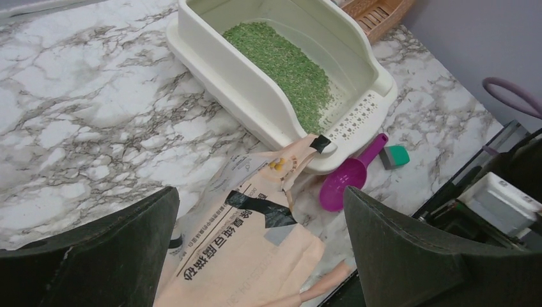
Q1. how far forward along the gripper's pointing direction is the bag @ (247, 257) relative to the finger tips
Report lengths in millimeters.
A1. 15 mm in the pointing direction.

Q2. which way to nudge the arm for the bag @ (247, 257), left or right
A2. That's left.

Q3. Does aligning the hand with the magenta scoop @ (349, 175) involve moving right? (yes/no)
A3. yes

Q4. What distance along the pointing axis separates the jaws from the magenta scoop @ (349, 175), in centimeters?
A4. Estimated 21.4 cm.

